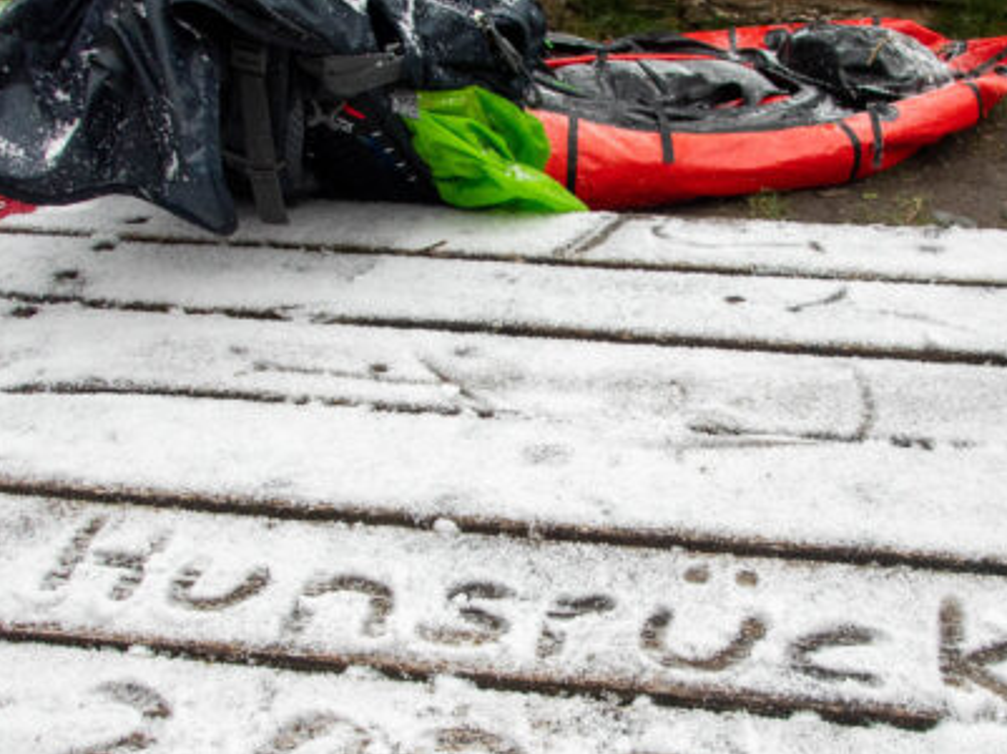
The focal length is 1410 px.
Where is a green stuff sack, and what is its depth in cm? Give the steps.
Position in the image: (485, 152)
Edge pixels: (418, 96), (586, 209)
Size in pixels = sqrt((586 - 418)^2 + (209 - 96)^2) = 202 px
Real size: about 23.0 cm
Distance from the camera = focal length * real size / size in pixels = 1410 * 23.0 / 202 = 160.5 cm
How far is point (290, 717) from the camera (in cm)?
100.5
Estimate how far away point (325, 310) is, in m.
1.314
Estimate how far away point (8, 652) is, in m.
1.040
